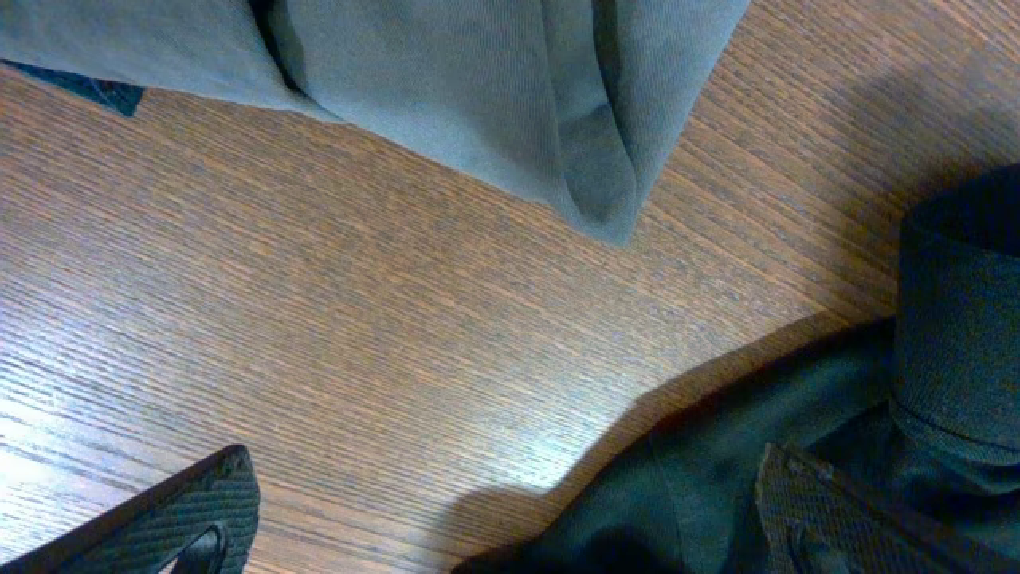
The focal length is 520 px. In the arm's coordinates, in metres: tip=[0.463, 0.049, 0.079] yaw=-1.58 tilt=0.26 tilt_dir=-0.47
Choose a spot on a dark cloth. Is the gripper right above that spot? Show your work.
Dark cloth: pixel (894, 397)
Going straight down, the gripper lands at: (479, 328)
Gap right in the image ≈ 0.148 m
Gap up in the image ≈ -0.024 m
Image right, in the arm's axes = (cos(yaw), sin(yaw)) = (cos(-1.58), sin(-1.58)) = (-0.009, -1.000)
Image up, in the arm's axes = (-sin(yaw), cos(yaw)) = (1.000, -0.009)
Move = gap right * image right + gap up * image up = 0.148 * (-0.009, -1.000) + (-0.024) * (1.000, -0.009) = (-0.025, -0.148) m
New position = tip + move = (0.463, 0.049) + (-0.025, -0.148) = (0.438, -0.099) m
Distance to move = sqrt((-0.025)^2 + (-0.148)^2) = 0.150 m
Lined up (within 0.02 m)? 0.150 >= 0.02, so no
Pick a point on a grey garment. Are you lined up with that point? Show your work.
Grey garment: pixel (536, 93)
Going straight down, the gripper lands at: (479, 328)
Gap right in the image ≈ 0.007 m
Gap up in the image ≈ 0.069 m
Image right, in the arm's axes = (cos(yaw), sin(yaw)) = (cos(-1.58), sin(-1.58)) = (-0.009, -1.000)
Image up, in the arm's axes = (-sin(yaw), cos(yaw)) = (1.000, -0.009)
Move = gap right * image right + gap up * image up = 0.007 * (-0.009, -1.000) + 0.069 * (1.000, -0.009) = (0.069, -0.008) m
New position = tip + move = (0.463, 0.049) + (0.069, -0.008) = (0.532, 0.041) m
Distance to move = sqrt(0.069^2 + (-0.008)^2) = 0.069 m
Lined up (within 0.02 m)? 0.069 >= 0.02, so no
